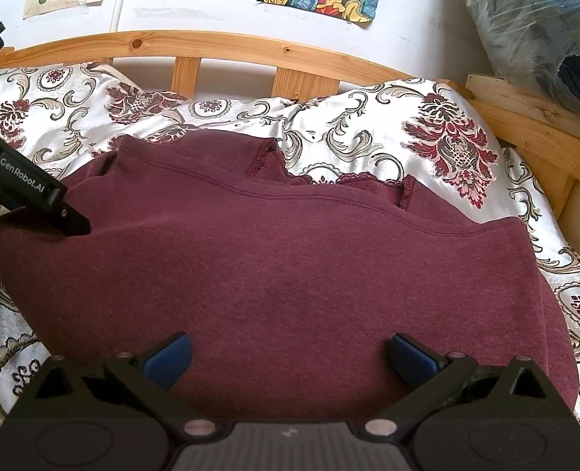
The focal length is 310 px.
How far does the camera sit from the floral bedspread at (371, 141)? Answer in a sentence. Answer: It's about 358 mm away.
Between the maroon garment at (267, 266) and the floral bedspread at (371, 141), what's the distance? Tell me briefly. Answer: Around 253 mm.
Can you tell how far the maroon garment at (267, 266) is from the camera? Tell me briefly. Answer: 172 mm from the camera.
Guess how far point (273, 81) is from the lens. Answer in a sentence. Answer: Point (273, 81) sits about 532 mm away.
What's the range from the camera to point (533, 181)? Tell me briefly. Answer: Around 323 mm.
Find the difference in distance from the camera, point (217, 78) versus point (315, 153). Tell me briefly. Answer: 169 mm, approximately.
